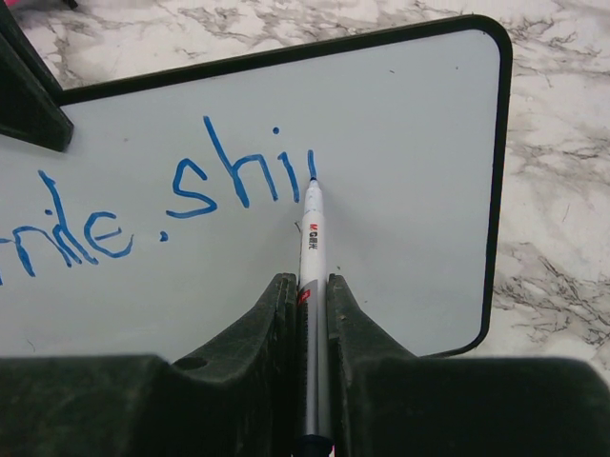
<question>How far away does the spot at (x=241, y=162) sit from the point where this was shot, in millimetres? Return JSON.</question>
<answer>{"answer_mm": 191}</answer>
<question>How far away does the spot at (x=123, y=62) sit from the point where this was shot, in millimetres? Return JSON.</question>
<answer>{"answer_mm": 434}</answer>
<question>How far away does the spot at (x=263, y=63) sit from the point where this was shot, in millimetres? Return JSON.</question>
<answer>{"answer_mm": 170}</answer>
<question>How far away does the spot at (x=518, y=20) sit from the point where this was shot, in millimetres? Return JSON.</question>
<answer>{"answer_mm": 421}</answer>
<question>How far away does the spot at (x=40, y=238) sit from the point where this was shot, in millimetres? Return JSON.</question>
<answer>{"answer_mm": 204}</answer>
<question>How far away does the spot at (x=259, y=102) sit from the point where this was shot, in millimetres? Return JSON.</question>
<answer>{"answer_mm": 177}</answer>
